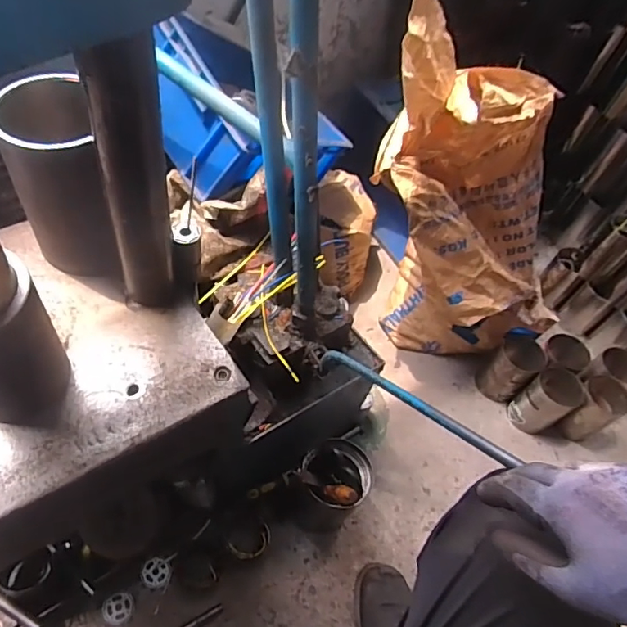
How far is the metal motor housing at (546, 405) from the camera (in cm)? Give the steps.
Edge pixels: (512, 425), (577, 376)
True size ≈ 17.1 cm
Size in pixels = √((577 − 512)² + (425 − 376)²) = 81 px
Focal length ≈ 490 px
Distance from the camera = focal length × true size / size in pixels = 490 × 17.1 / 81 = 103.4 cm
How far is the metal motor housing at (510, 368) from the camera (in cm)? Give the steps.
Edge pixels: (536, 340), (482, 395)
True size ≈ 16.9 cm
Size in pixels = √((536 − 482)² + (395 − 340)²) = 77 px
Distance from the camera = focal length × true size / size in pixels = 490 × 16.9 / 77 = 107.5 cm
